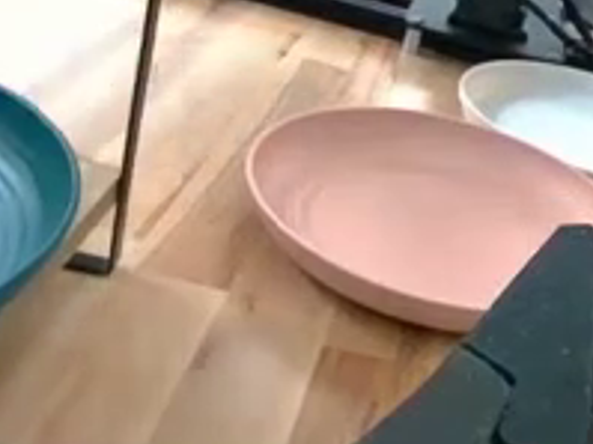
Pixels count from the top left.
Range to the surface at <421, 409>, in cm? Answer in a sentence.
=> Seen from the camera, the surface at <421, 409> lies at a depth of 6.6 cm.
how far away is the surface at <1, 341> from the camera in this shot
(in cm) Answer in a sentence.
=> The surface at <1, 341> has a depth from the camera of 39.4 cm.
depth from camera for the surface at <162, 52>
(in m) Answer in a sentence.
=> The depth of the surface at <162, 52> is 0.668 m.
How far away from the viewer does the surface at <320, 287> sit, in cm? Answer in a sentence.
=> Along the camera's viewing axis, the surface at <320, 287> is 45.7 cm out.
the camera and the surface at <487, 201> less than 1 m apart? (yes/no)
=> Yes.
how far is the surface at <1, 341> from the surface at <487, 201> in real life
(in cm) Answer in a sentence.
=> The vector from the surface at <487, 201> to the surface at <1, 341> has a length of 26.6 cm.
